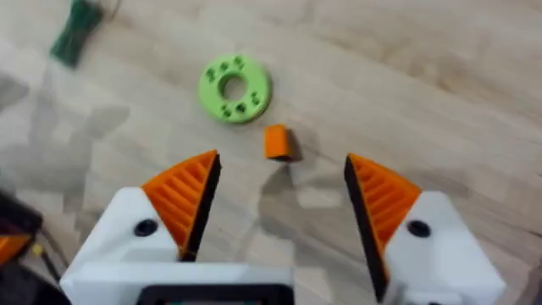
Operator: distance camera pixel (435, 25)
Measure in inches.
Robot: roughly 14.7 in
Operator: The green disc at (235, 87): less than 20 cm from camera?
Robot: no
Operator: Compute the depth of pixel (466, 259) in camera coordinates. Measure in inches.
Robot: roughly 5.5 in
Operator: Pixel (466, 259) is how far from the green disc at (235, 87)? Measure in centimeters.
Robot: roughly 31.8 cm
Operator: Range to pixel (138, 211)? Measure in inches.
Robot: roughly 6.4 in
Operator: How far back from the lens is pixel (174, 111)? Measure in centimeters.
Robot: roughly 40.7 cm
